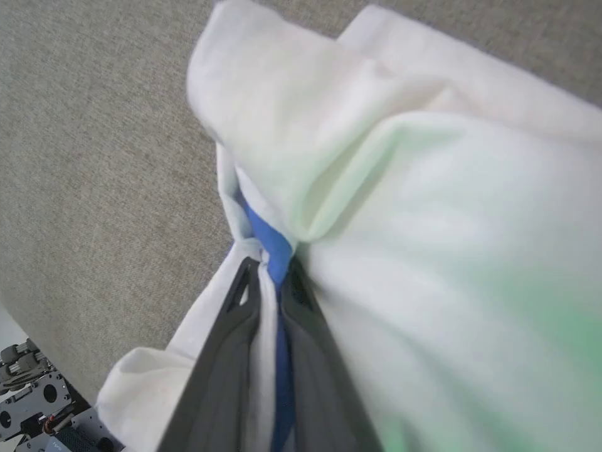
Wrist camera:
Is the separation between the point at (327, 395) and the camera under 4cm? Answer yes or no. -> no
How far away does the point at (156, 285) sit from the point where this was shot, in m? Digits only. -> 0.119
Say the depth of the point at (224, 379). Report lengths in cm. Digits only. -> 6.1
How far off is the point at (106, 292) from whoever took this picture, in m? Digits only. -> 0.128
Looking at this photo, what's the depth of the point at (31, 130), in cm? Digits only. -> 14.4
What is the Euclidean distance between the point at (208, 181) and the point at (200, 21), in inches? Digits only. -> 2.3
